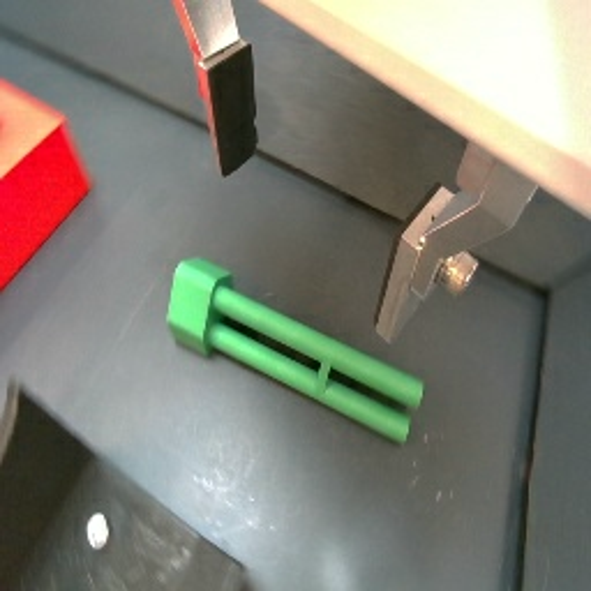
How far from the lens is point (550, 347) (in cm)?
22.2

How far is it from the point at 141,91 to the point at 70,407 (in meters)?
0.23

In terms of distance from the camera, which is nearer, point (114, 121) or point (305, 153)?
point (305, 153)

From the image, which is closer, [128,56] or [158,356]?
[158,356]

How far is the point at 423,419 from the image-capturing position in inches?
8.51

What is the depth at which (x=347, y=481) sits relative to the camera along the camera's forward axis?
0.20 meters

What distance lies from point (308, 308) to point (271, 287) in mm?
29

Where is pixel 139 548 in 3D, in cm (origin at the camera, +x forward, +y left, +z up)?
(18.0, 7.5, -9.6)

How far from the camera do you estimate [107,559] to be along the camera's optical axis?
177 millimetres

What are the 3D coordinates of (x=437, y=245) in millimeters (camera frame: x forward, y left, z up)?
(105, -43, 11)

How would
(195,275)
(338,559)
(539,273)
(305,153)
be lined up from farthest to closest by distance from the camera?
(305,153) > (539,273) > (195,275) > (338,559)

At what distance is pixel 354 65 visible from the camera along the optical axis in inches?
10.48

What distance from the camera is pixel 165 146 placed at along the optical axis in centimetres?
31.7

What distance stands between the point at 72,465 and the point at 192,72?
25.2 cm

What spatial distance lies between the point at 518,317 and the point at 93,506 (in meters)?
0.28

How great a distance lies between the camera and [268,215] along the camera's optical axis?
0.28 metres

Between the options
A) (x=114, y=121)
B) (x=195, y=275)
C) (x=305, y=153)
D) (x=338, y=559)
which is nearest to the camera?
(x=338, y=559)

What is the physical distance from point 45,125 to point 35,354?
120mm

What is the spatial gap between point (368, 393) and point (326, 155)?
14.4 cm

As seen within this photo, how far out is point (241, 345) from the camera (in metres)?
0.22

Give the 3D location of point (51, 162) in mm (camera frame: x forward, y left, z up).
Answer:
(257, 171, 72)

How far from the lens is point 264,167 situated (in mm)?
306
